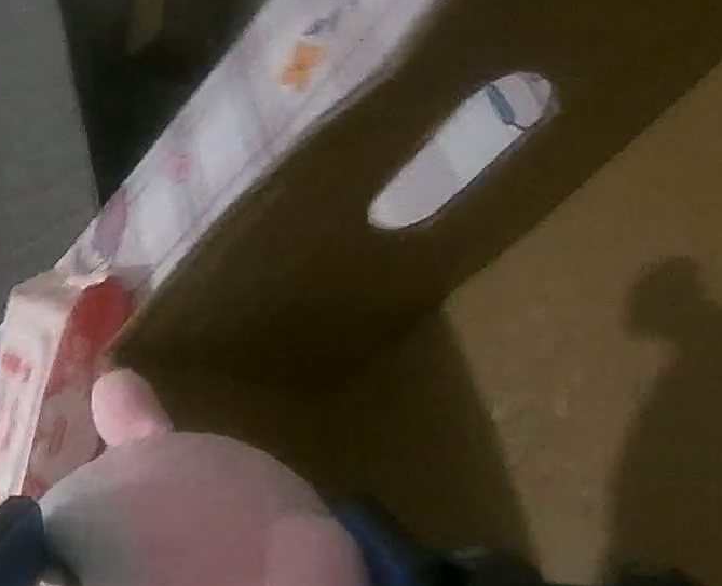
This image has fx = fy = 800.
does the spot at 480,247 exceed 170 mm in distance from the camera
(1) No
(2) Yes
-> (2) Yes
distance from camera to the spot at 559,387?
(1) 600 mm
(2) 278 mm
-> (2) 278 mm
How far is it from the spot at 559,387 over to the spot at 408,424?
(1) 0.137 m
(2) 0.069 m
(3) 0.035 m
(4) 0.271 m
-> (2) 0.069 m
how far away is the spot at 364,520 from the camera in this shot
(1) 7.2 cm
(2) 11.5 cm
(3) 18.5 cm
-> (2) 11.5 cm
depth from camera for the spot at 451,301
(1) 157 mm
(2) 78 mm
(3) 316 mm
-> (3) 316 mm
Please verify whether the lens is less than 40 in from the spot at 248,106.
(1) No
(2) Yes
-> (2) Yes
